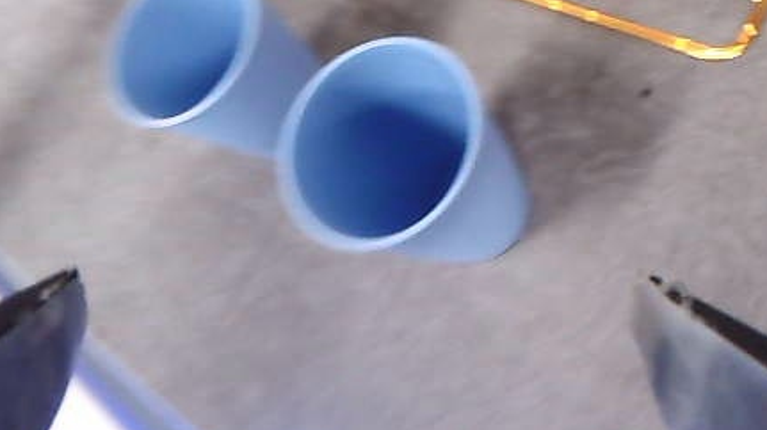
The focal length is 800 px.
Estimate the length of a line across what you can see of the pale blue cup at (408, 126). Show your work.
Physical span ≈ 8.1 cm
Opposite edges: (397, 250), (416, 39)
Apparent span = sqrt((416 - 397)^2 + (250 - 39)^2) = 212 px
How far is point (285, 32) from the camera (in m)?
0.390
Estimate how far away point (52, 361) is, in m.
0.102
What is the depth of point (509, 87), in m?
0.401
